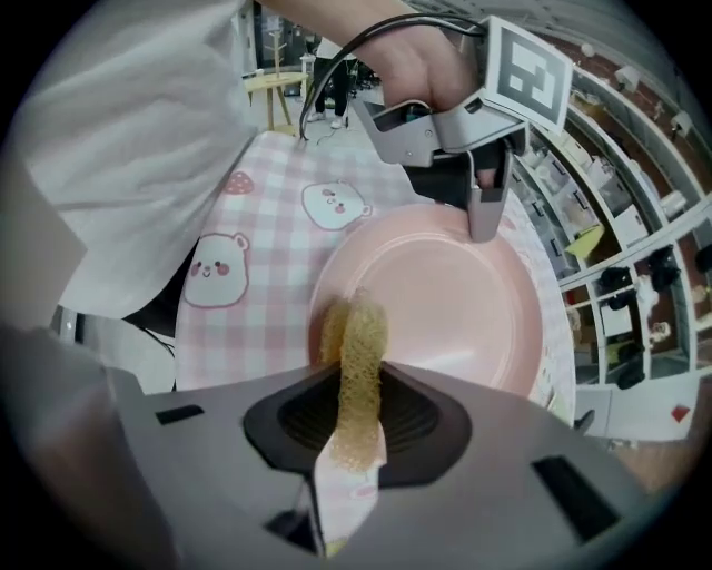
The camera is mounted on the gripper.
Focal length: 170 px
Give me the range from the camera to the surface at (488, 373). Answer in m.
0.152 m
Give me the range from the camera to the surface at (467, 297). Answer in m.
0.168 m
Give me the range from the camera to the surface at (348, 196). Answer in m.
0.201 m
